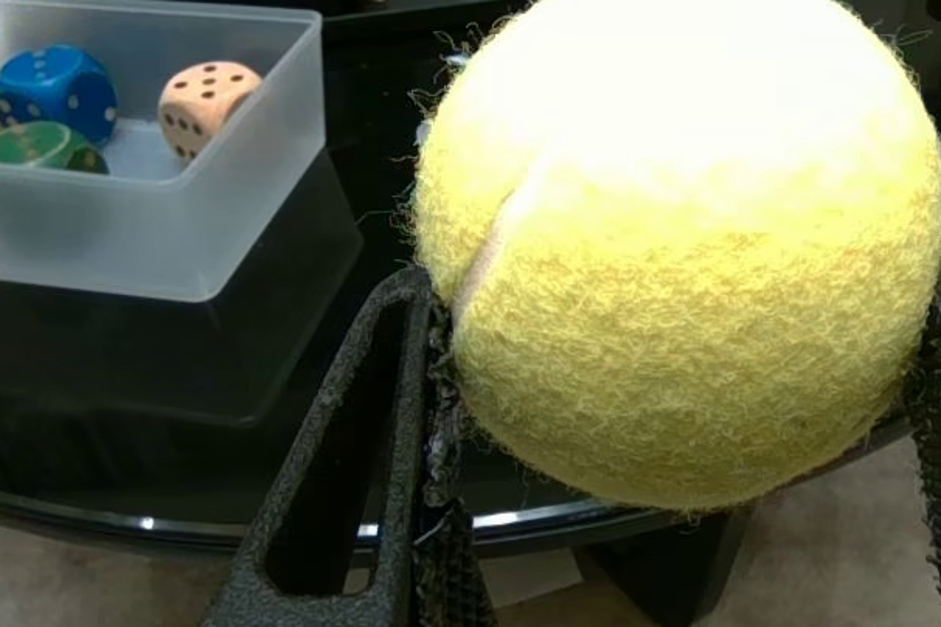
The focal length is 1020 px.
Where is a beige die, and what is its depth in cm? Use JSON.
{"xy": [208, 89], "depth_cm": 54.4}
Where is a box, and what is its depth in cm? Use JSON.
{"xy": [138, 232], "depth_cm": 46.0}
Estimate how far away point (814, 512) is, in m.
0.88
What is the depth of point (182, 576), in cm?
85.6
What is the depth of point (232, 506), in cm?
39.7
